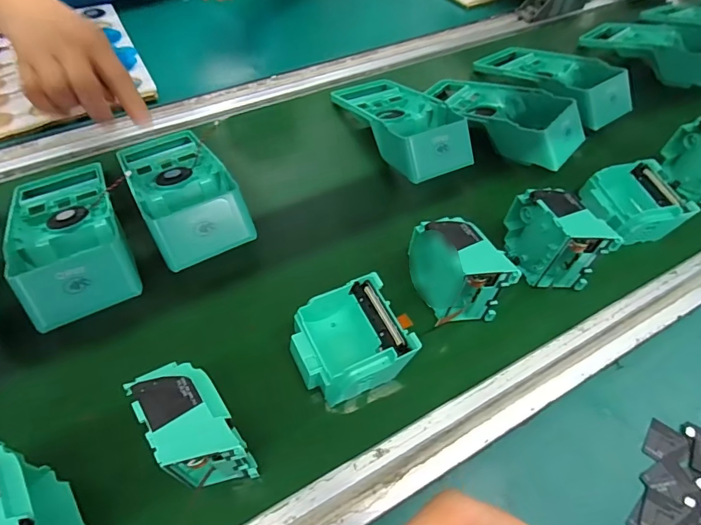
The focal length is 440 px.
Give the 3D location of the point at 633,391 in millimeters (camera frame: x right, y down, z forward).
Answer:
(216, 98, 338)

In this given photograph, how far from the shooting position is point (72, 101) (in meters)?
0.36

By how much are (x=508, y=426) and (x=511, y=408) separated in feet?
0.05

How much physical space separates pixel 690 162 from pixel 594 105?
0.11m

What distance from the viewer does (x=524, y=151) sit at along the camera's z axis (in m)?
0.46

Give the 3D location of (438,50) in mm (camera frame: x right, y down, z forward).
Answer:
(124, -299, 621)

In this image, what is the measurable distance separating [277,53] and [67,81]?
513 mm

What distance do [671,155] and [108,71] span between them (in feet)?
1.83

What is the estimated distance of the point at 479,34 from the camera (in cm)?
64.1

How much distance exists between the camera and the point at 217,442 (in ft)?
0.79

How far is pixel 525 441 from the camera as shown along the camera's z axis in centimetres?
31.2

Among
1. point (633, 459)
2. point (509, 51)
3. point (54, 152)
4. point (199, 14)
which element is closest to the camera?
point (633, 459)

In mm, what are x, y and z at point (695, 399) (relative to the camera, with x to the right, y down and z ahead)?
(260, 104, 333)

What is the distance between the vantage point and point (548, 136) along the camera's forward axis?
44.3 centimetres

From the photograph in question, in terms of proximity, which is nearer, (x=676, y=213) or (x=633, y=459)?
(x=633, y=459)

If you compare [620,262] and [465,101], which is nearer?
[620,262]

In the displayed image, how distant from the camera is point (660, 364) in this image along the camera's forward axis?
1.148 feet

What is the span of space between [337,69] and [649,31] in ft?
1.51

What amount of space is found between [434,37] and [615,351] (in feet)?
1.61

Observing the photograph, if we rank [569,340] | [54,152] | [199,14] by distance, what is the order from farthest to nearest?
1. [199,14]
2. [54,152]
3. [569,340]

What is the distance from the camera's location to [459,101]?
1.711ft

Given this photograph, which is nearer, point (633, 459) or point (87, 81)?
point (633, 459)

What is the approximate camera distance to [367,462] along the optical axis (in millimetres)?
301
